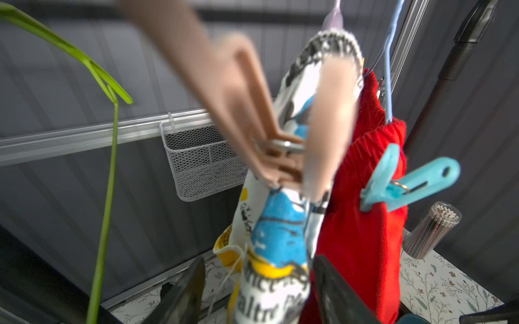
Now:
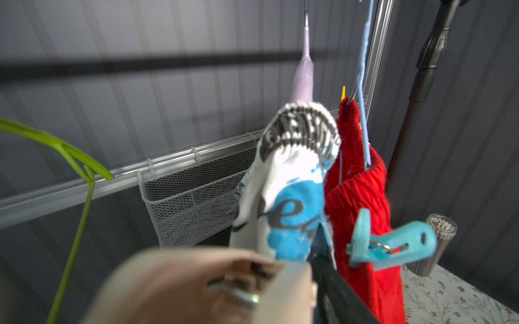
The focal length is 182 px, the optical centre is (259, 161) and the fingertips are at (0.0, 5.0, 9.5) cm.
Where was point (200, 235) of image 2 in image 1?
[213, 189]
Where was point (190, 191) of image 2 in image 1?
[207, 145]
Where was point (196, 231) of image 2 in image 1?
[210, 185]
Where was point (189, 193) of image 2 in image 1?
[207, 147]
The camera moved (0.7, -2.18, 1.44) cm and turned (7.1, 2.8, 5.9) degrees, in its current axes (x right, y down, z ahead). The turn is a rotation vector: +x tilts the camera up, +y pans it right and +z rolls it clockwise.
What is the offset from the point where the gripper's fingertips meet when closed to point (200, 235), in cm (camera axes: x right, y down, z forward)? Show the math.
In image 1: (213, 189)
Lens distortion: small, but non-square pixels can throw off triangulation
Estimated depth ≈ 33.1 cm
Right of the camera ≈ -10.7 cm
Down from the camera ≈ 12.5 cm
Offset = (right, down, depth) - fingertips = (-10.7, 12.5, 33.1) - (0.0, 5.0, 9.5) = (-10.7, 7.5, 23.6) cm
Between the fingers? no
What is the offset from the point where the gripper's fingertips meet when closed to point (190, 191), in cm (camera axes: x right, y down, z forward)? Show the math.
In image 1: (207, 145)
Lens distortion: small, but non-square pixels can throw off triangulation
Estimated depth ≈ 28.9 cm
Right of the camera ≈ -11.0 cm
Down from the camera ≈ 4.4 cm
Offset = (right, down, depth) - fingertips = (-11.0, 4.4, 28.9) - (0.0, 5.0, 9.5) = (-11.0, -0.6, 19.4) cm
Between the fingers? no
